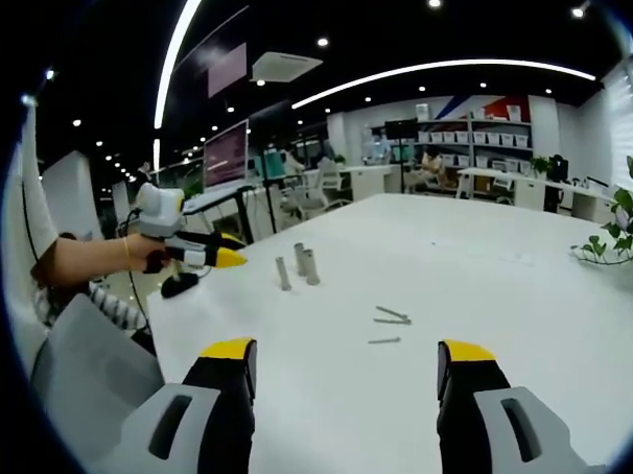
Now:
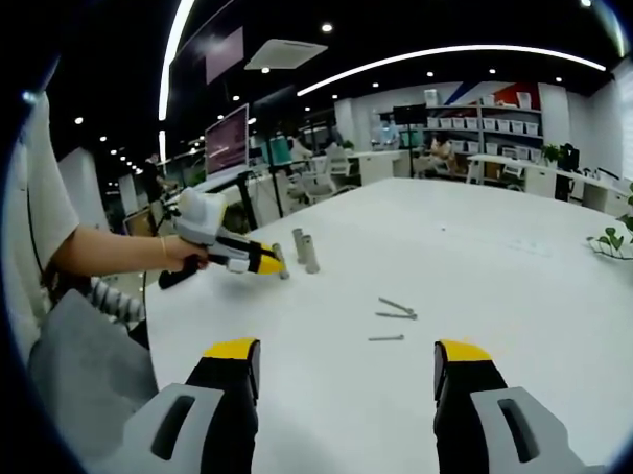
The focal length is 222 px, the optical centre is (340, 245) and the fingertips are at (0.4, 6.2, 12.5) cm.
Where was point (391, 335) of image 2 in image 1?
[388, 337]
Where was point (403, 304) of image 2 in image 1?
[398, 311]
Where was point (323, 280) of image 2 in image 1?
[323, 291]
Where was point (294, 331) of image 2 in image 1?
[296, 337]
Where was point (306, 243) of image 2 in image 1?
[308, 257]
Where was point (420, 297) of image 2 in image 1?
[413, 304]
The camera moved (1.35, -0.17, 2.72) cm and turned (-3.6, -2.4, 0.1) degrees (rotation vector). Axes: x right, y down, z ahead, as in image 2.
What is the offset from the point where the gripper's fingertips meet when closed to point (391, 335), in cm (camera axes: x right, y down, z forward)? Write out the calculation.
Same point in image 1: (388, 337)
Lens distortion: too large to triangulate
Depth ≈ 23.6 cm
Right of the camera ≈ 5.8 cm
Down from the camera ≈ 10.3 cm
From the fingertips = (right, down, depth) - fingertips = (5.8, 10.3, 23.6) - (0.4, 6.2, 12.5) = (5.4, 4.1, 11.1) cm
Is that point where the fingertips would close? no
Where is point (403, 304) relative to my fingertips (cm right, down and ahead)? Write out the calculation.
Same point in image 1: (398, 311)
Lens distortion: small
Without the rotation = (398, 311) rotated by (3.6, 2.4, -0.1) degrees = (407, 297)
Shift in y = 297 - 304 = -7 px, too small to triangulate
Depth ≈ 28.0 cm
Right of the camera ≈ 8.4 cm
Down from the camera ≈ 7.8 cm
From the fingertips = (right, down, depth) - fingertips = (8.4, 7.8, 28.0) - (0.4, 6.2, 12.5) = (8.0, 1.6, 15.5) cm
Is that point where the fingertips would close? no
